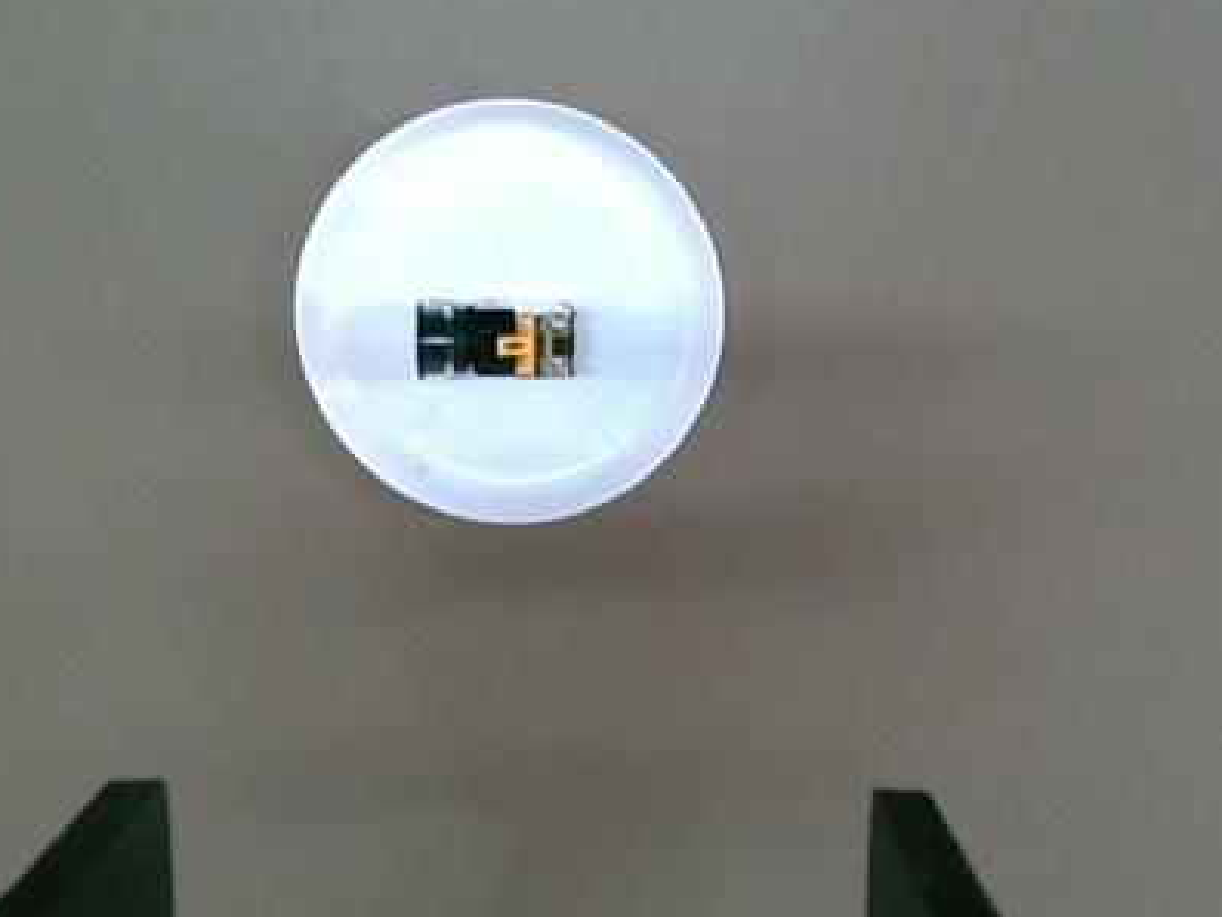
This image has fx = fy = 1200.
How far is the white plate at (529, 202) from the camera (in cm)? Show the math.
Real size ≈ 18.3 cm
Edges: (297, 310), (720, 310)
Apparent size = 720 - 297 = 423 px
Distance from the camera = focal length · real size / apparent size = 1200 · 18.3 / 423 = 51.9 cm
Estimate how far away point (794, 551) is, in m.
0.558
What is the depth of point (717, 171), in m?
0.523
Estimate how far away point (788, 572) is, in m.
0.560
